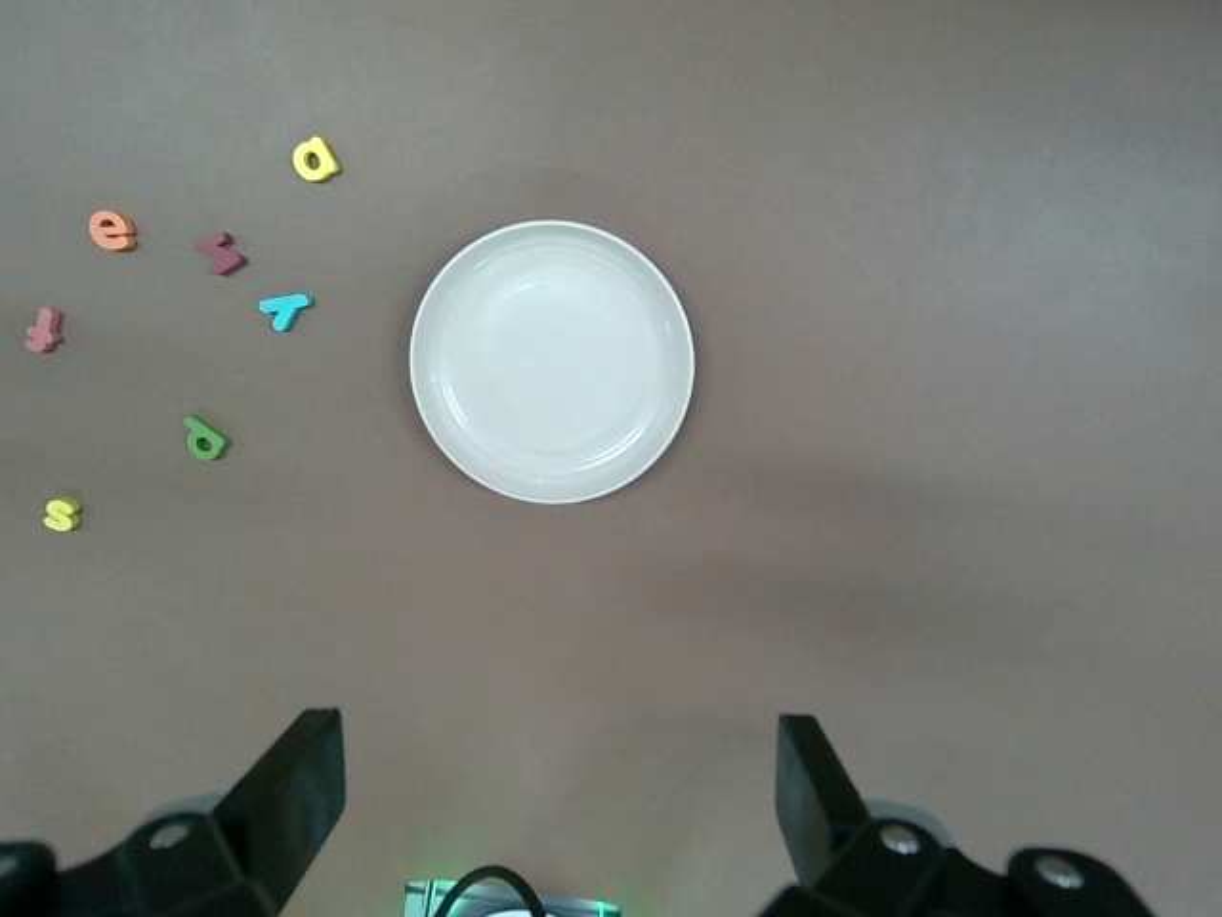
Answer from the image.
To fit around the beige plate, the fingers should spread 8 inches.
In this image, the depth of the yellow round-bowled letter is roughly 20 inches.
